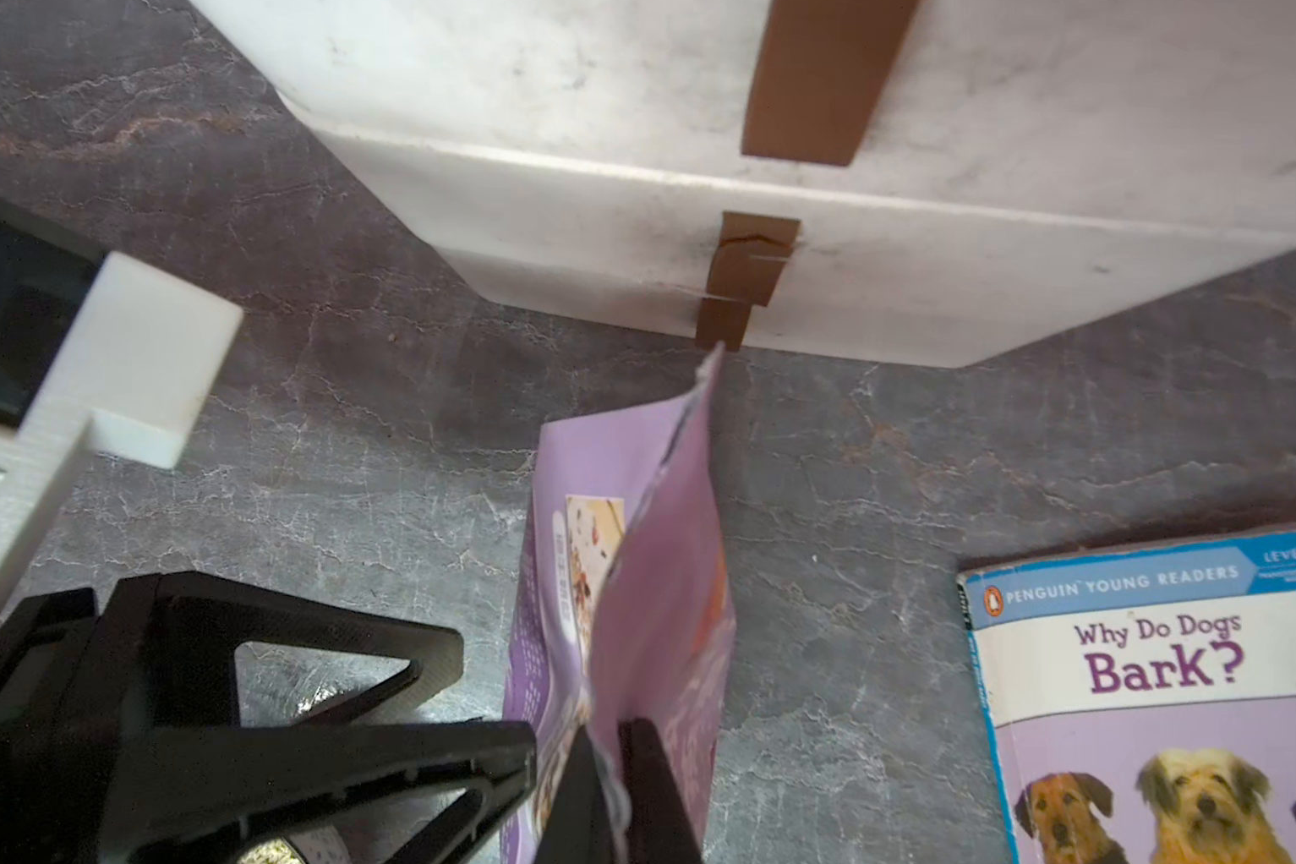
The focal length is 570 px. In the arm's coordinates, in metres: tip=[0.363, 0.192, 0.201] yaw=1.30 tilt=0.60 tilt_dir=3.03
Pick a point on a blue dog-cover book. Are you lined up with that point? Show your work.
Blue dog-cover book: pixel (1202, 738)
Going straight down, the gripper lands at: (651, 592)
Offset right in the image: about 0.236 m
Offset up in the image: about -0.051 m
Image right, in the arm's axes = (cos(yaw), sin(yaw)) = (cos(1.30), sin(1.30)) = (0.267, 0.964)
Image up, in the arm's axes = (-sin(yaw), cos(yaw)) = (-0.964, 0.267)
Move = offset right * image right + offset up * image up = 0.236 * (0.267, 0.964) + (-0.051) * (-0.964, 0.267) = (0.112, 0.214) m
Goal = tip + move = (0.363, 0.192) + (0.112, 0.214) = (0.475, 0.406) m
Distance to move = sqrt(0.112^2 + 0.214^2) = 0.242 m
Lined up (within 0.02 m)? 0.242 >= 0.02, so no
